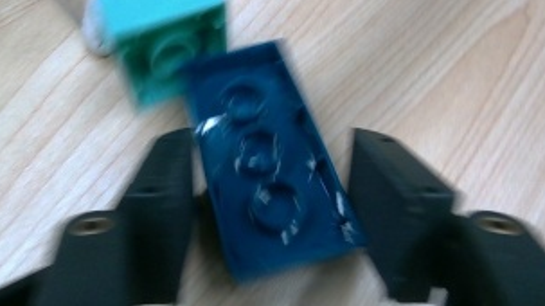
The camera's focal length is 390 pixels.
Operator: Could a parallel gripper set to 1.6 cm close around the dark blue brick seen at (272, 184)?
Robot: nope
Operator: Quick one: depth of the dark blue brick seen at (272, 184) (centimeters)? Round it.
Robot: The dark blue brick seen at (272, 184) sits 10 cm from the camera.
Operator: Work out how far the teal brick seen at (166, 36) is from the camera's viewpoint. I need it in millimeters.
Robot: The z-distance from the camera to the teal brick seen at (166, 36) is 97 mm.
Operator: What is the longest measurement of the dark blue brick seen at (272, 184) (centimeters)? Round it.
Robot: Tip to tip, the dark blue brick seen at (272, 184) measures about 6 cm.
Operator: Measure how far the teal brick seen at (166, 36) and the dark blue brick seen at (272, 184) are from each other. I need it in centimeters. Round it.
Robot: The 3D distance between the teal brick seen at (166, 36) and the dark blue brick seen at (272, 184) comes to 5 cm.
